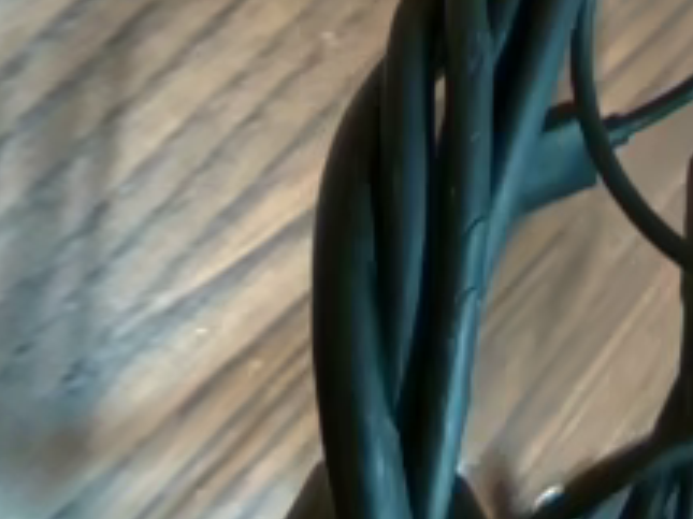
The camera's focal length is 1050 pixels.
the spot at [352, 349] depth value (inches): 3
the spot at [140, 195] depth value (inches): 5
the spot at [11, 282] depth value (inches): 5
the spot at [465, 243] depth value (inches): 3
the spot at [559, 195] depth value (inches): 7
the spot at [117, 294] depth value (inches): 5
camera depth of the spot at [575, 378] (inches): 8
